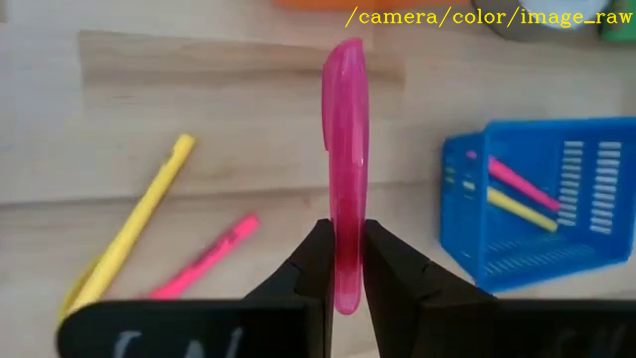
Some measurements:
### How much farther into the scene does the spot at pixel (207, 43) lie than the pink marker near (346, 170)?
Roughly 91 mm.

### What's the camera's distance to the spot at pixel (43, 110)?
Roughly 170 mm.

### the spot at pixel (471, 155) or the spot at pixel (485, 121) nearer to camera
The spot at pixel (471, 155).

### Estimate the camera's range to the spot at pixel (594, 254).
Roughly 256 mm.

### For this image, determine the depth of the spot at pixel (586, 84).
Roughly 293 mm.

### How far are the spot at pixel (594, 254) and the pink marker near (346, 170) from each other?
Roughly 272 mm.

